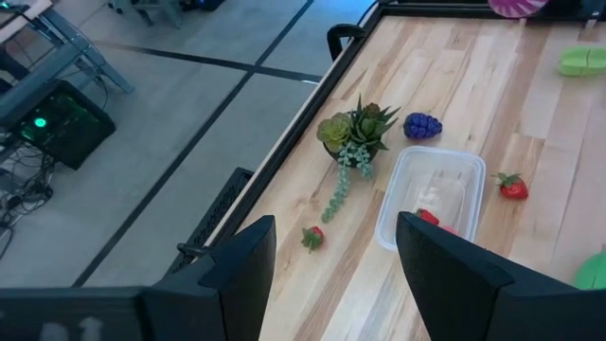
Question: x, y, z in metres of the succulent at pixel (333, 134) relative to the camera (x right, y down, z forward)?
Answer: (0.046, -0.066, 0.513)

